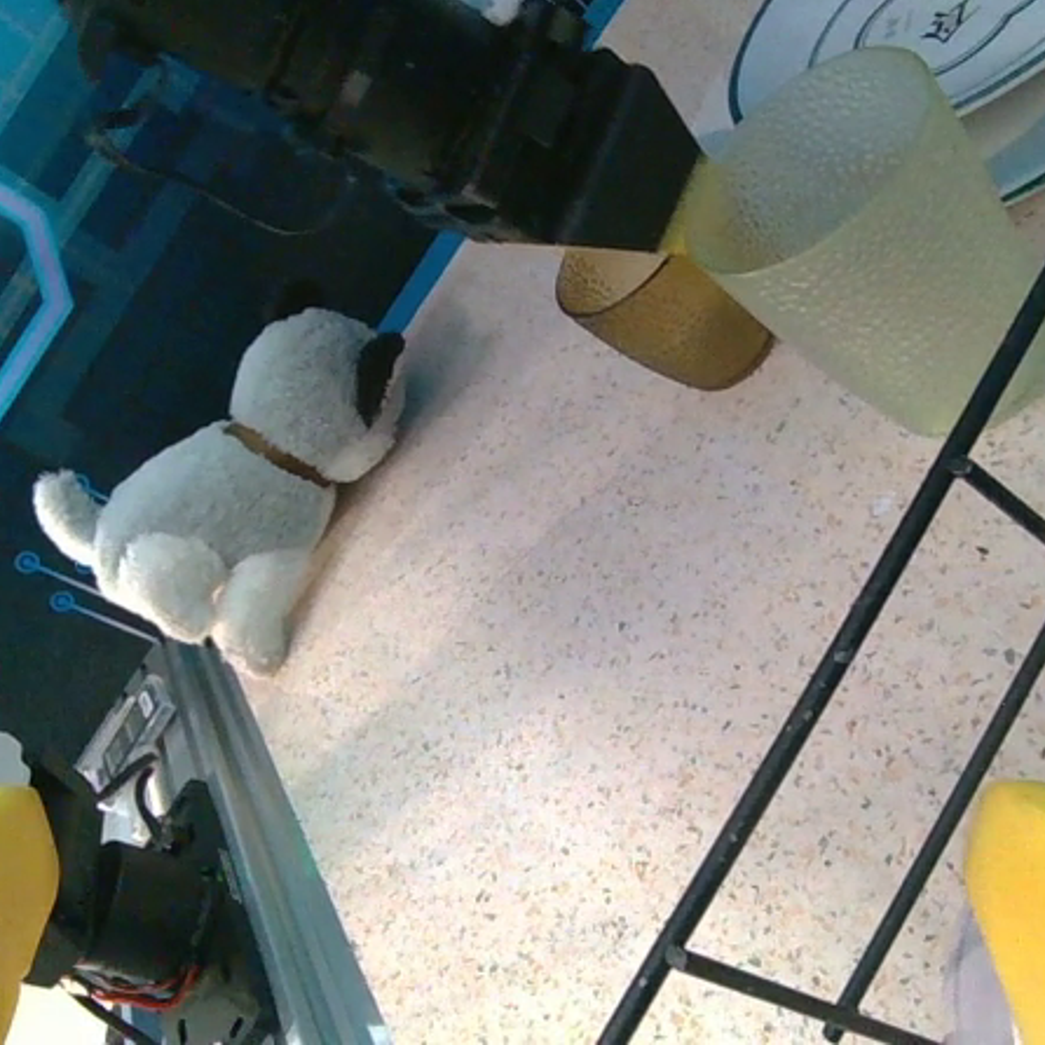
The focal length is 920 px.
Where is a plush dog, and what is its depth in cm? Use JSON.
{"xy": [200, 542], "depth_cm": 57.1}
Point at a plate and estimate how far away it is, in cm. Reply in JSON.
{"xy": [992, 1], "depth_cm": 36.6}
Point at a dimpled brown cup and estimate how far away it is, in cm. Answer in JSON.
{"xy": [654, 308], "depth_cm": 36.2}
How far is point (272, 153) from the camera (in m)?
0.705
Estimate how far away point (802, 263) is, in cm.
24.2
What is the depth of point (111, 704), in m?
0.791
